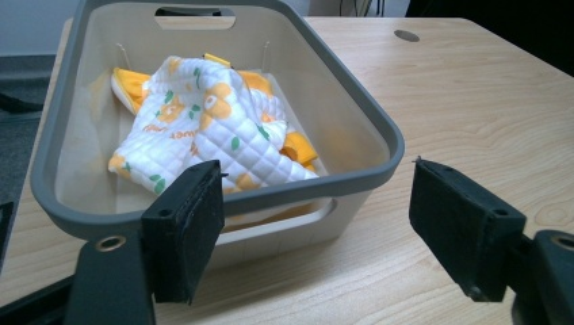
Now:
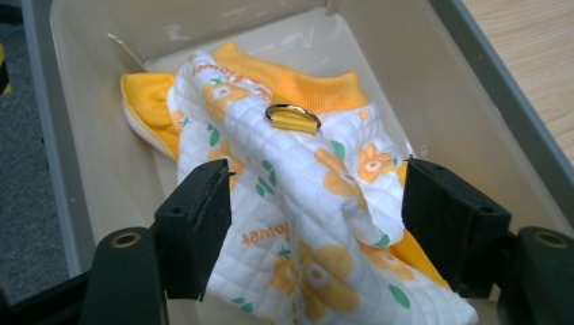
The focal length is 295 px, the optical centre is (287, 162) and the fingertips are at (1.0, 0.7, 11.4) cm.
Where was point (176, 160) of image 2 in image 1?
[137, 112]
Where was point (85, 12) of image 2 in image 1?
[110, 24]
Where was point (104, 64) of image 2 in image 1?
[109, 59]
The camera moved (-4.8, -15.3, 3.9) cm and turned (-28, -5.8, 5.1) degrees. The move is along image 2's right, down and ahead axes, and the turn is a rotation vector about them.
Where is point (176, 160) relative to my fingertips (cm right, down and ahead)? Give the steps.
In image 1: (137, 112)
Lens distortion: small
Without the rotation = (137, 112) rotated by (28, 5.8, -5.1) degrees = (134, -41)
Shift in y = -41 - 160 = -201 px
Pixels from centre = -41 - 162 = -203 px
Depth = (focal length * move down - pixels from centre * move ahead) / shift = (295 * (-15.3) - (-203) * 3.9) / (-201) = (-4513.5 - (-791.7)) / (-201) = -3721.8 / (-201) = 18.5 cm
Right of the camera = (x - centre x) * depth / focal length = (176 - 287) * 18.5 / 295 = -7.0 cm
Down from the camera = (y - centre y) * depth / focal length = (160 - 162) * 18.5 / 295 = -0.1 cm
From the fingertips = (right, down, depth) - fingertips = (-7.0, -0.1, 18.5) - (1.0, 0.7, 11.4) = (-8.0, -0.8, 7.1) cm
Between the fingers? no
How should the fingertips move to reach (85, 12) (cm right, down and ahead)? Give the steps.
In image 1: (110, 24)
Lens distortion: small
Without the rotation = (110, 24) rotated by (28, 5.8, -5.1) degrees = (57, -179)
Shift in y = -179 - 12 = -191 px
Pixels from centre = -179 - 162 = -341 px
Depth = (focal length * move down - pixels from centre * move ahead) / shift = (295 * (-15.3) - (-341) * 3.9) / (-191) = (-4513.5 - (-1329.9)) / (-191) = -3183.6 / (-191) = 16.7 cm
Right of the camera = (x - centre x) * depth / focal length = (85 - 287) * 16.7 / 295 = -11.4 cm
Down from the camera = (y - centre y) * depth / focal length = (12 - 162) * 16.7 / 295 = -8.5 cm
From the fingertips = (right, down, depth) - fingertips = (-11.4, -8.5, 16.7) - (1.0, 0.7, 11.4) = (-12.4, -9.2, 5.3) cm
Between the fingers? no
